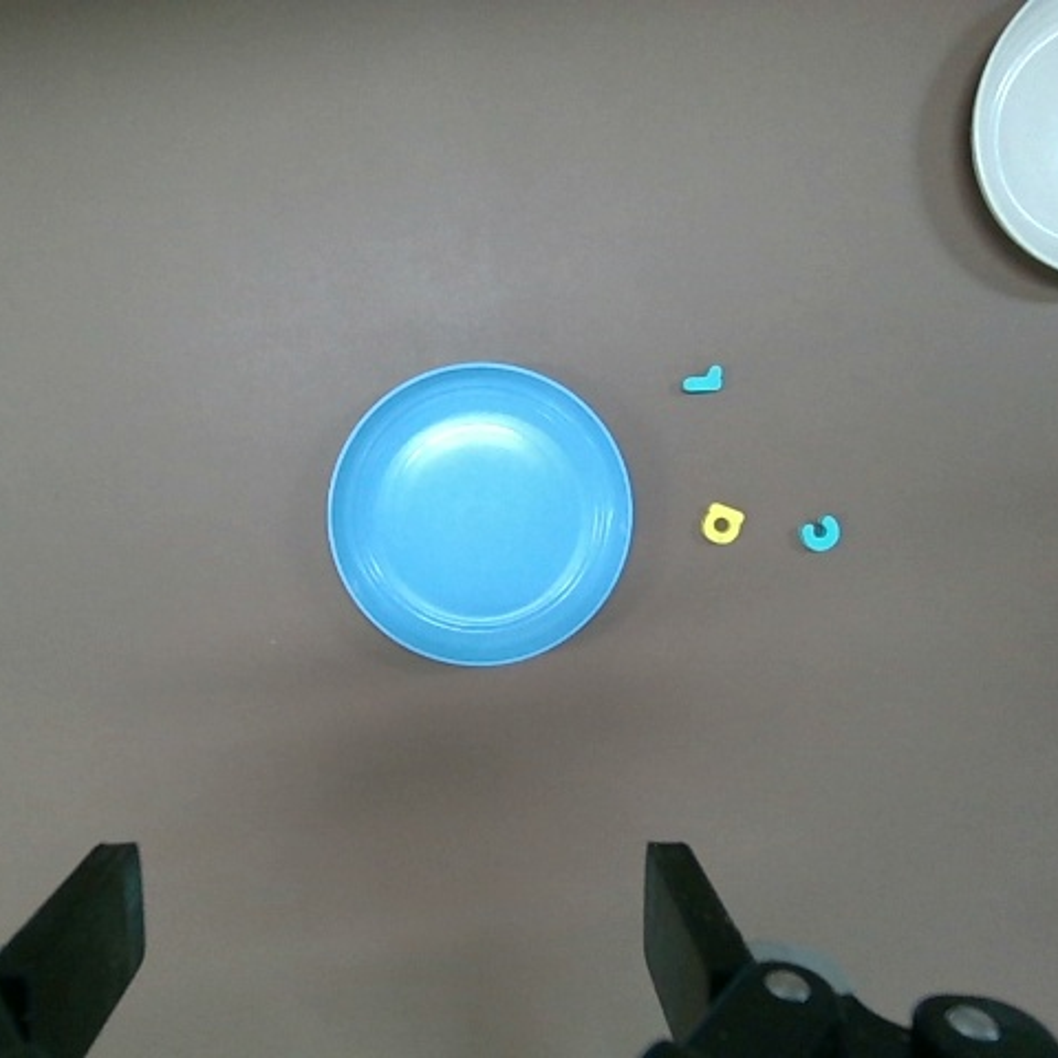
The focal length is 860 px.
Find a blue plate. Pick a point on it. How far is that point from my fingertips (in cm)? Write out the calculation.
Where the fingertips would meet: pixel (396, 861), depth ≈ 16.4 cm
Blue plate: pixel (479, 516), depth ≈ 57.2 cm
Forward = object depth − fingertip depth = 57.2 − 16.4 = 40.8 cm
Right of the fingertips ≈ 3.0 cm
Down from the fingertips ≈ -7.7 cm
Straight-line distance = √(forward² + right² + down²) = √(40.8² + 3.0² + (-7.7)²) = 41.6 cm
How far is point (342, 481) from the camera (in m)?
0.56
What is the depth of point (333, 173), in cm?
55.1
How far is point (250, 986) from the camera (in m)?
0.61
